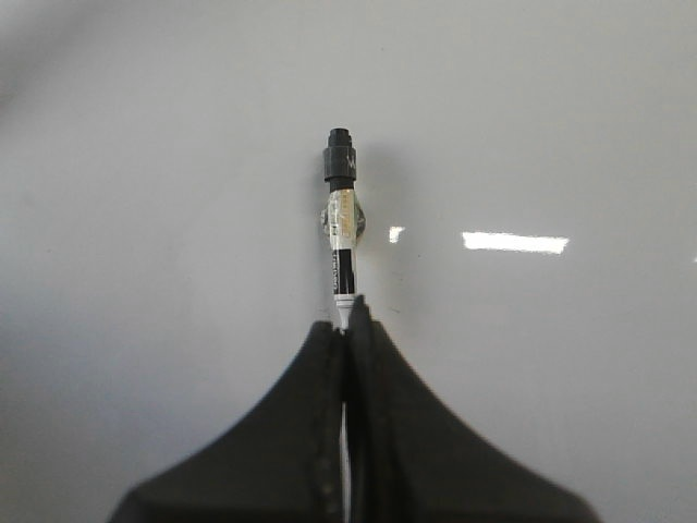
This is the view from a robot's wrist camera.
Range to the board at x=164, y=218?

36.6 cm

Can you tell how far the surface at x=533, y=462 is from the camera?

35.0 cm

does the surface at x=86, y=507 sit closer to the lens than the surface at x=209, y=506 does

no

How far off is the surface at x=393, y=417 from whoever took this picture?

8.1 cm

